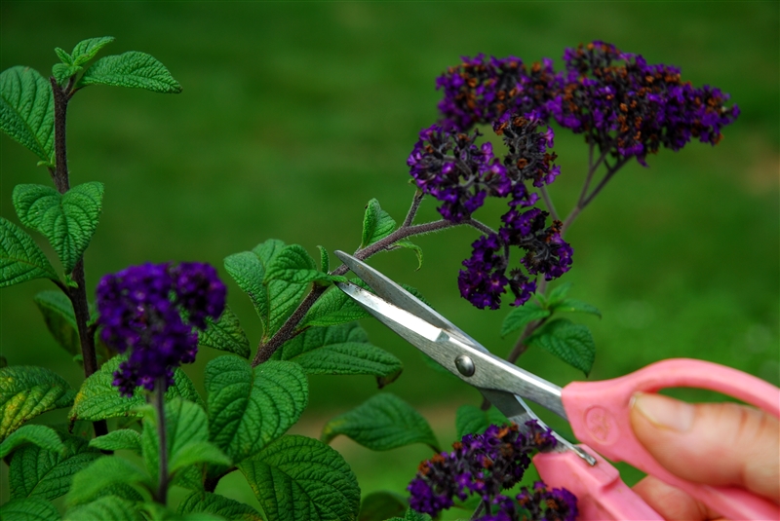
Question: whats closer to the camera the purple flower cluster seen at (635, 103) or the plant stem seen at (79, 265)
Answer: the plant stem

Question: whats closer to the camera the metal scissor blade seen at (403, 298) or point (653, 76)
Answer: the metal scissor blade seen at (403, 298)

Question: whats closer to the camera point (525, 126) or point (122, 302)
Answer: point (122, 302)

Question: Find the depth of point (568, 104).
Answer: approx. 45.8 cm

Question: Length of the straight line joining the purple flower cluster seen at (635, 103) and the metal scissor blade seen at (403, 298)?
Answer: approx. 13.1 cm

